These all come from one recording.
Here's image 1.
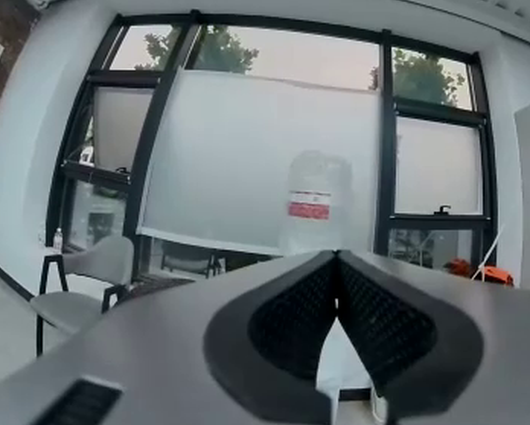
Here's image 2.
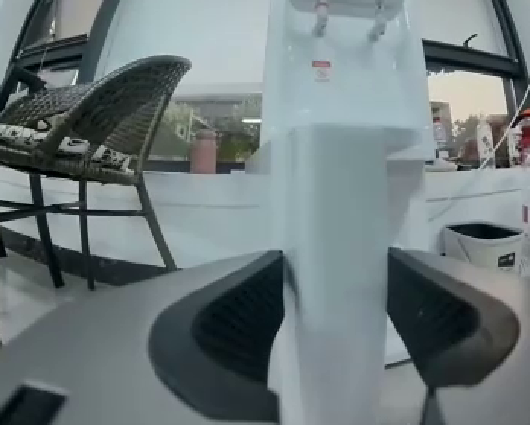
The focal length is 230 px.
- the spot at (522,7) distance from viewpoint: 0.4 metres.
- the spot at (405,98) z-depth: 0.3 metres.
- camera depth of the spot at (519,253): 0.4 metres.
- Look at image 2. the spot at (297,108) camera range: 0.4 metres.
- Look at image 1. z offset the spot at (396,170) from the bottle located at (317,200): 0.5 metres.
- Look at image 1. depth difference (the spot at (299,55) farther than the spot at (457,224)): 0.2 metres.
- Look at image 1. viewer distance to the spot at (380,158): 1.4 metres.
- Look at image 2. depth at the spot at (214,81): 1.0 metres.
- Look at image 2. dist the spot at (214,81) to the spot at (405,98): 1.0 metres.
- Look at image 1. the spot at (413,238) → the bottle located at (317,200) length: 1.2 metres.
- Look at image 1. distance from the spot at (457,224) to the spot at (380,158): 0.8 metres.
